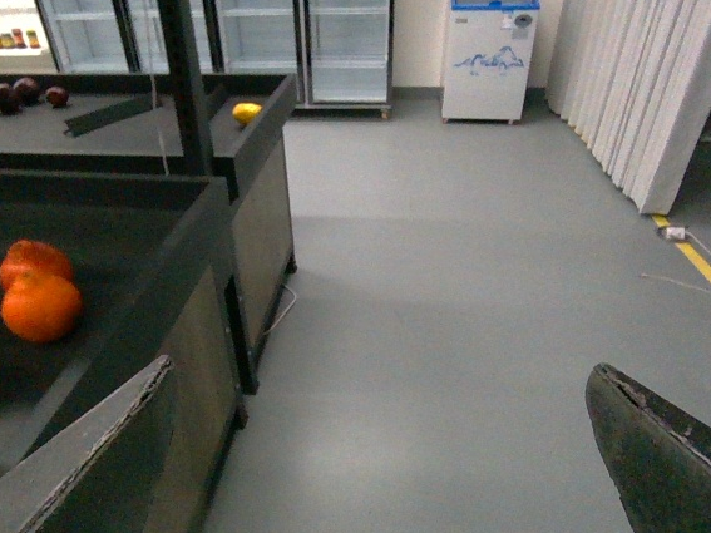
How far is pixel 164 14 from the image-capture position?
0.87 meters

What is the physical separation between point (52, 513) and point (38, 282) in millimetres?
771

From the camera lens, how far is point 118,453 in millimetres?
76

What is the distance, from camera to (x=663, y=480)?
81 mm

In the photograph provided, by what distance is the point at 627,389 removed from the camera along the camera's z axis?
3.55 inches

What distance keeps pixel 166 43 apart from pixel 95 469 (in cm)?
98.0

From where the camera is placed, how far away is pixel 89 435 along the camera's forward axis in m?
0.07

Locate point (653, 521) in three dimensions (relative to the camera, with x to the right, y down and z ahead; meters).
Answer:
(0.049, 0.042, 0.084)

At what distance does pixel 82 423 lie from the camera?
0.08 m

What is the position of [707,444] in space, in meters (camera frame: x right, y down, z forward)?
(0.053, 0.027, 0.076)

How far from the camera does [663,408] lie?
0.09 metres

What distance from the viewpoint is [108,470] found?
0.07 meters

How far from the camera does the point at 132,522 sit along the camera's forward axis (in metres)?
0.08

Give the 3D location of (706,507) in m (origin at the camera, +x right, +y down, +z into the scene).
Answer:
(0.051, 0.035, 0.073)
